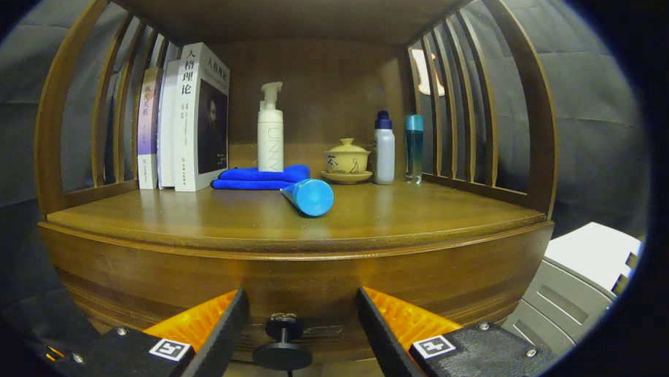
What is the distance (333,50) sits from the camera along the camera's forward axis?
1.470 ft

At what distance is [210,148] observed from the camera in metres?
0.352

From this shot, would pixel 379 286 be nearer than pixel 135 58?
Yes

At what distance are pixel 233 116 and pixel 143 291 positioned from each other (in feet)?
1.385

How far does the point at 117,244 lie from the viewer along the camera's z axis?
0.117 m

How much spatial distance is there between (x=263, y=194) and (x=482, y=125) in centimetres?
33.3

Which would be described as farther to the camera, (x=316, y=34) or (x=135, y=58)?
(x=316, y=34)

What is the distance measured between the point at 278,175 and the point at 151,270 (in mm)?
232

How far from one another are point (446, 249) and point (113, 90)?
45.0 cm

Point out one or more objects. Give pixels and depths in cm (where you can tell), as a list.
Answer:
- white pump bottle (270, 130): 36.5 cm
- drawer knob (283, 342)
- folded blue cloth (261, 177): 33.1 cm
- blue tube (310, 197): 19.6 cm
- countertop (234, 218): 18.6 cm
- teal bottle (414, 147): 42.6 cm

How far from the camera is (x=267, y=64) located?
0.433 m

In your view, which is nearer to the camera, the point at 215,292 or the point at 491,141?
the point at 215,292

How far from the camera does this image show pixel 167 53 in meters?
0.329

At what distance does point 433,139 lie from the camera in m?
0.423

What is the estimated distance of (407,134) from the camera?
429mm

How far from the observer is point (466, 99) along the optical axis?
0.305m

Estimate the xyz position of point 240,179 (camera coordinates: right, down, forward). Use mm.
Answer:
(-137, -15, 330)

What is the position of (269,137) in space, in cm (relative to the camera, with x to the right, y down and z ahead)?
(-10.3, -9.5, 36.7)
